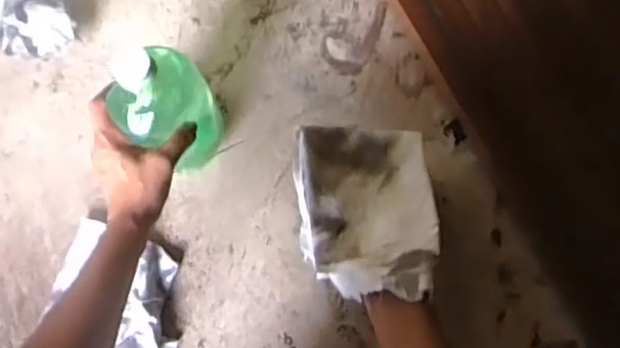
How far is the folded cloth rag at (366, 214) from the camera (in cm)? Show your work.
Edges: (359, 129), (359, 302)
Real size ≈ 15.9 cm
Apparent size = 302 - 129 = 173 px
Focal length ≈ 630 px
Distance = focal length · real size / apparent size = 630 · 15.9 / 173 = 57.9 cm
